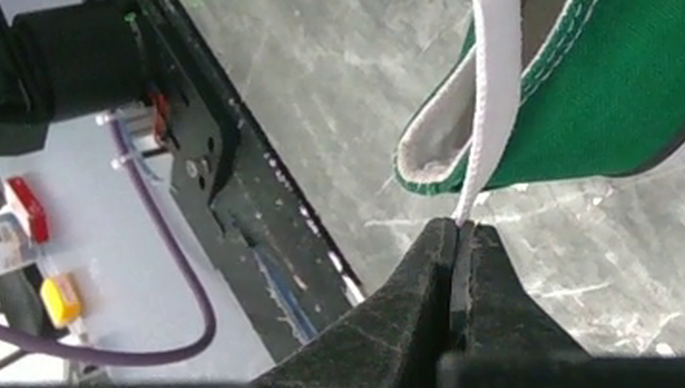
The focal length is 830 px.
[INFO] relative depth the spot at x=387, y=81 wrt the spot at x=504, y=94: 0.185 metres
[INFO] viewer distance to the spot at x=154, y=333: 0.688 metres
[INFO] the spot at x=198, y=65 observed depth: 0.465 metres
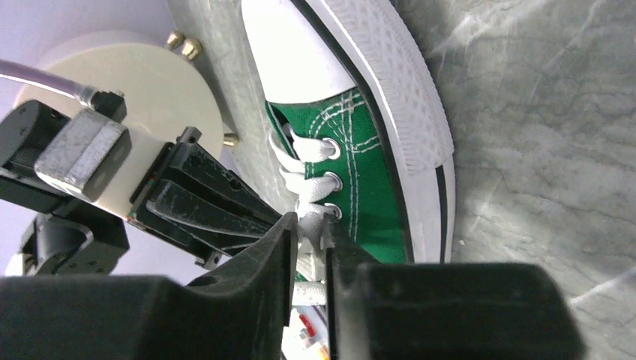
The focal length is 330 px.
[INFO] relative depth the spot at x=22, y=132 wrt the spot at x=244, y=284: 0.151 metres
[INFO] viewer distance to the spot at x=242, y=25: 0.272 metres
[INFO] the spot at x=221, y=99 observed depth: 0.509 metres
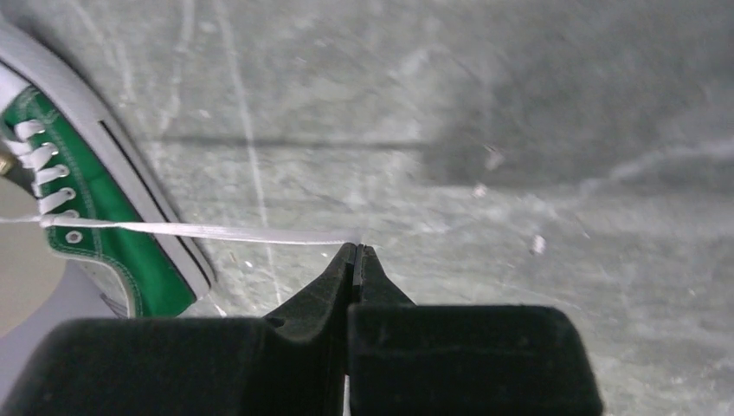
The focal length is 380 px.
[INFO] viewer distance to the spot at x=633, y=289: 0.137 metres
[INFO] the spot at x=212, y=61 observed depth: 0.185 metres
